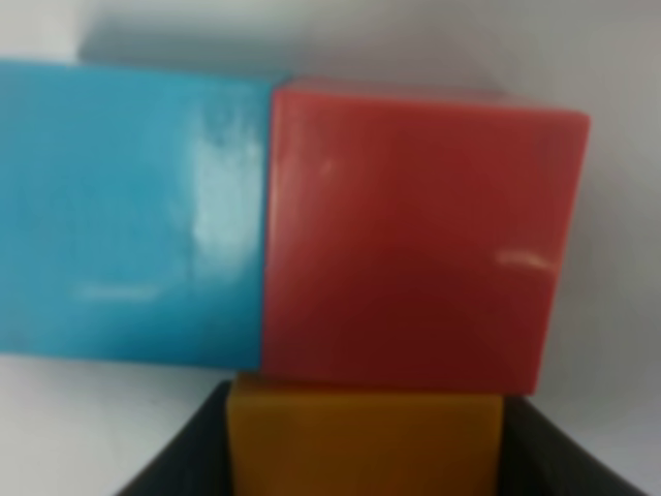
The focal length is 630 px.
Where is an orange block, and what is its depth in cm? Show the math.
Position in the image: (302, 439)
Opposite edges: (229, 436), (500, 436)
Apparent size = 500 - 229 = 271 px
Real size: about 4.2 cm
Distance = focal length * real size / apparent size = 630 * 4.2 / 271 = 9.8 cm
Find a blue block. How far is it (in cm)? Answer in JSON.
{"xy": [134, 169], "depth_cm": 8.7}
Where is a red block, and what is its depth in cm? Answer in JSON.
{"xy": [420, 207], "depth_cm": 8.7}
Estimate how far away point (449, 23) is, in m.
0.115
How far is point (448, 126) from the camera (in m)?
0.083
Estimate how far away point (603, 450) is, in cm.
13.9
